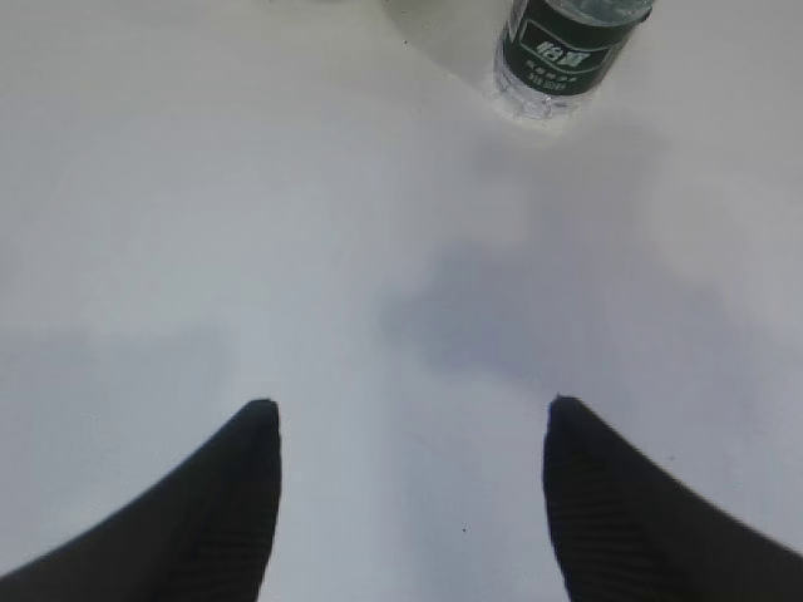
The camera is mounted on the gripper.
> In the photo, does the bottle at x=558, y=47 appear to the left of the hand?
No.
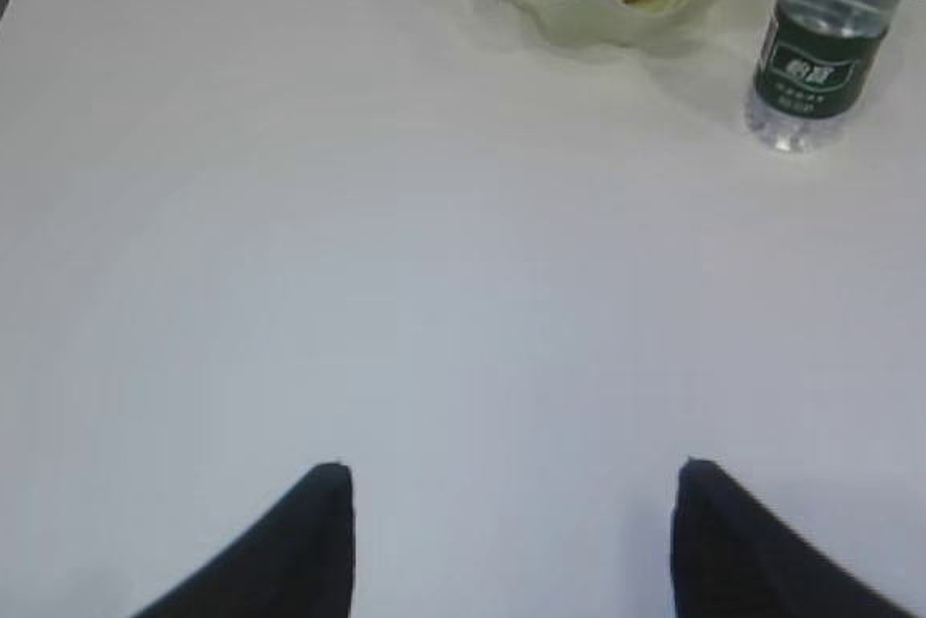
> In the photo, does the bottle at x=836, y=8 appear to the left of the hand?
No.
